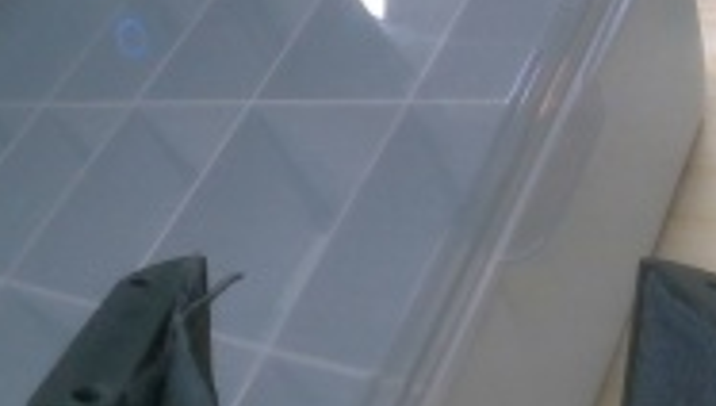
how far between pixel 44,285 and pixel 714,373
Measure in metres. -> 0.210 m
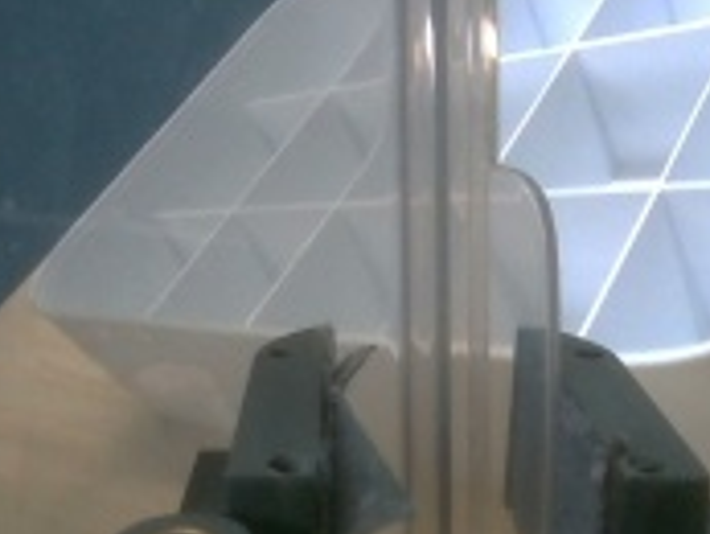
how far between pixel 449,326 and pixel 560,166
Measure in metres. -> 0.263 m
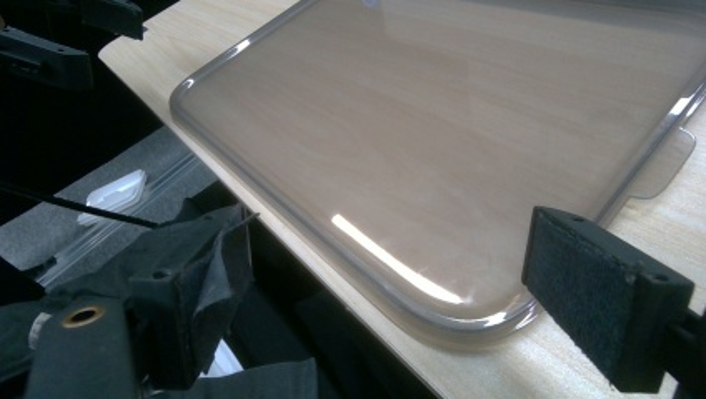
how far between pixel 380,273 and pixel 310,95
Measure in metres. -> 0.151 m
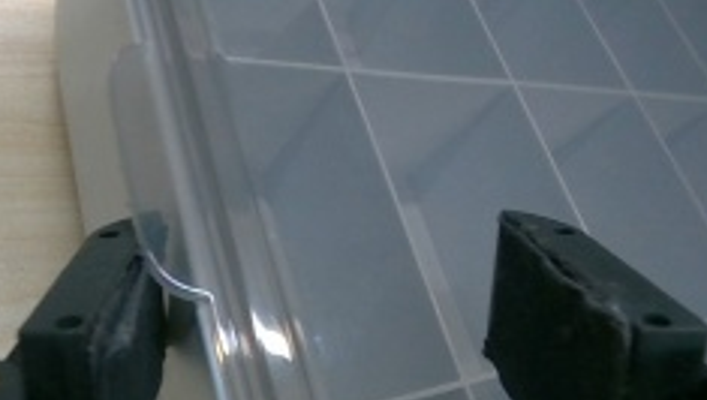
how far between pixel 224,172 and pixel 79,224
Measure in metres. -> 0.102 m
